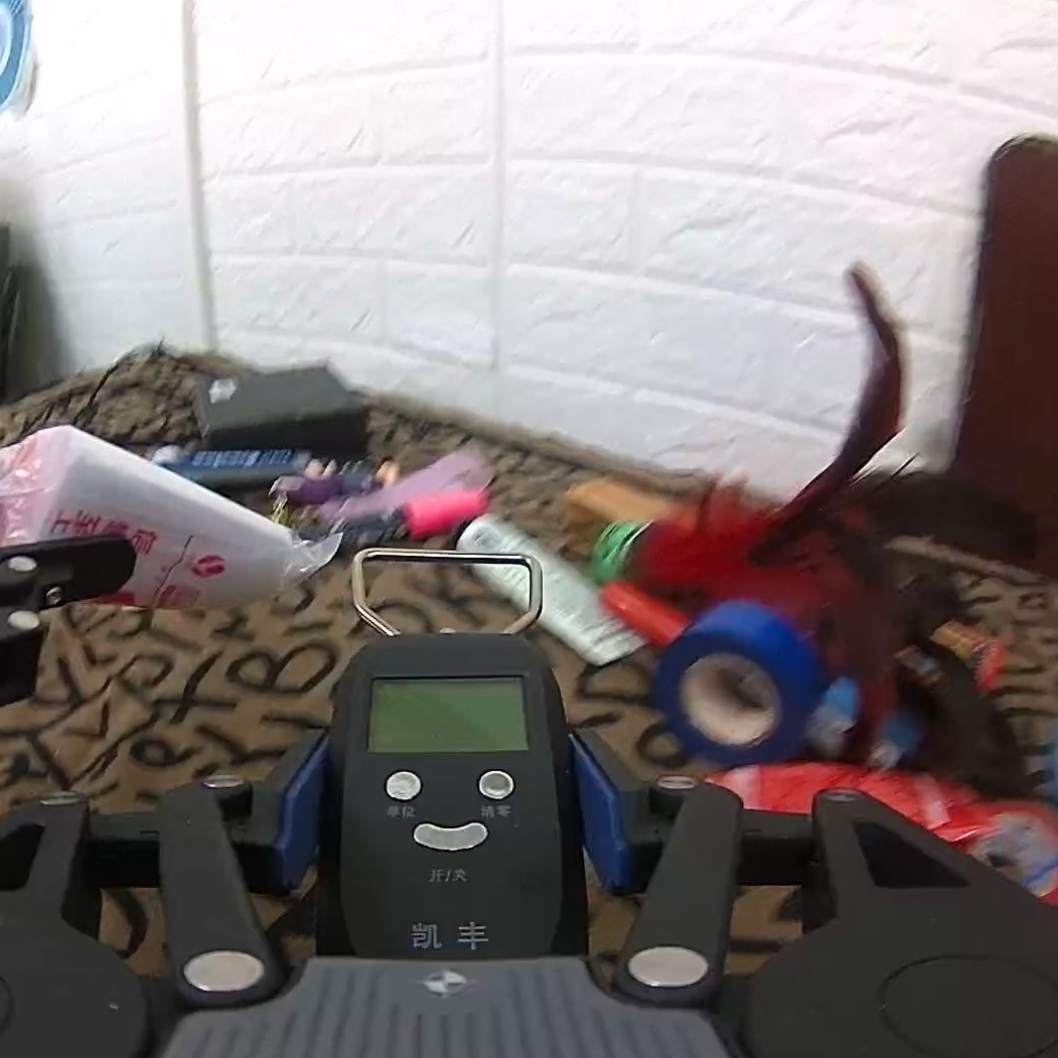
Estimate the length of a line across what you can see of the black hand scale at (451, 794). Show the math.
Real size ~ 3.7 cm
Edges: (328, 799), (577, 790)
Size in pixels = sqrt((577 - 328)**2 + (799 - 790)**2) = 249 px
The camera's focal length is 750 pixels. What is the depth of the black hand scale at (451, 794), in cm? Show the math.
Depth = focal length * real size / size in pixels = 750 * 3.7 / 249 = 11.1 cm
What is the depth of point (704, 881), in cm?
6.8
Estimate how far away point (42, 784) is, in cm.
21.1
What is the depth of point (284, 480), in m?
0.377
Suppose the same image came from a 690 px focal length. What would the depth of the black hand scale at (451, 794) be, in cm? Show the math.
Depth = focal length * real size / size in pixels = 690 * 3.7 / 249 = 10.3 cm
